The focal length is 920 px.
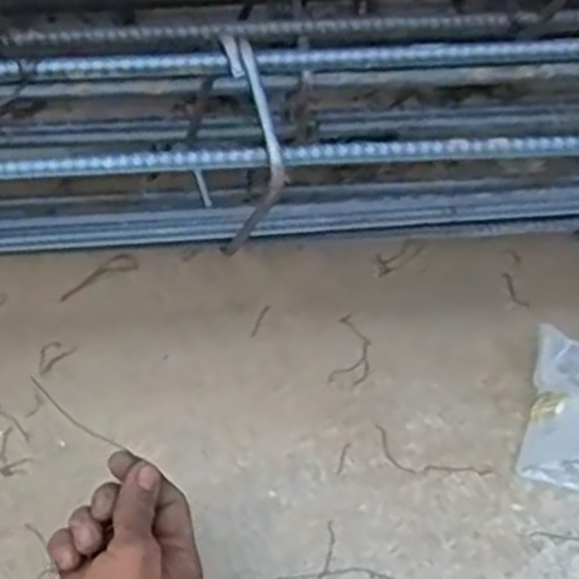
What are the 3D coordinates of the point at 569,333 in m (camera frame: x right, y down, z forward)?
(0.196, 0.034, 0.686)

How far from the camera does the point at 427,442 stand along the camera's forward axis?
24.98 inches

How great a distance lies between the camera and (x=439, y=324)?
677 mm

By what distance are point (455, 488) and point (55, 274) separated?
1.038ft

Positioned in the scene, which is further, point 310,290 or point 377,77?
point 310,290

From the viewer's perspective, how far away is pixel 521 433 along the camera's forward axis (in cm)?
64.9

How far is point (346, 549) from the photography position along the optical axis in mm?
593

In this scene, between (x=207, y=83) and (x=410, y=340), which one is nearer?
(x=207, y=83)

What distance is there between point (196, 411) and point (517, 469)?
8.60 inches

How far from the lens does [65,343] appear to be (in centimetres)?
63.0

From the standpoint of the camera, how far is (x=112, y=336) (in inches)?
25.08

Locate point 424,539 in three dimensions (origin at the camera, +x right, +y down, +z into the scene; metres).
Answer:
(0.088, 0.164, 0.604)

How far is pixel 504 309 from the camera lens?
69.1cm

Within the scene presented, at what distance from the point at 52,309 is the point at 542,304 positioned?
1.155 feet

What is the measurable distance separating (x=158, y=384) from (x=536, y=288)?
11.18 inches

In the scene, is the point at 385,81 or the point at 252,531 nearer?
the point at 385,81

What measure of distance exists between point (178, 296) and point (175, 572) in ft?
0.815

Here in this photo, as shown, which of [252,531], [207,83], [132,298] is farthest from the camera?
[132,298]

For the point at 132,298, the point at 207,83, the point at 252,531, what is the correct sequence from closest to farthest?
1. the point at 207,83
2. the point at 252,531
3. the point at 132,298

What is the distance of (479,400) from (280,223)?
222 millimetres

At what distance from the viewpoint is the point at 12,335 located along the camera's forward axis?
0.628m

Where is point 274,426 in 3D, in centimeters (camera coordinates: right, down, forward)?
(-1.0, 9.4, 62.5)

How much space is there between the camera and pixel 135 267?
66.3cm
